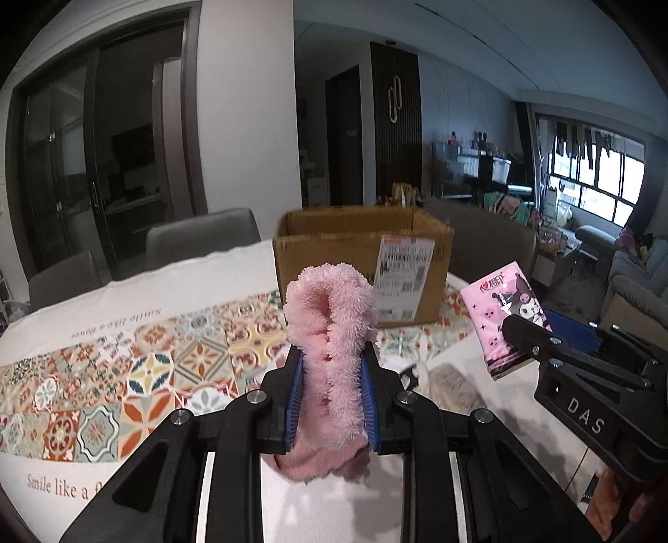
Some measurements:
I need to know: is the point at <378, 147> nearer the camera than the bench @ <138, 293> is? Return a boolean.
False

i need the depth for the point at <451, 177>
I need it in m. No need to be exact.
2.85 metres

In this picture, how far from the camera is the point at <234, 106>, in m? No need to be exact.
1.12 metres

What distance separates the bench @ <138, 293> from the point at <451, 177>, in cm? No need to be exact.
340 centimetres

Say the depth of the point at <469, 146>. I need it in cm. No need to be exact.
284 centimetres

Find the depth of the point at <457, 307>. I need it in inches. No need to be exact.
16 inches

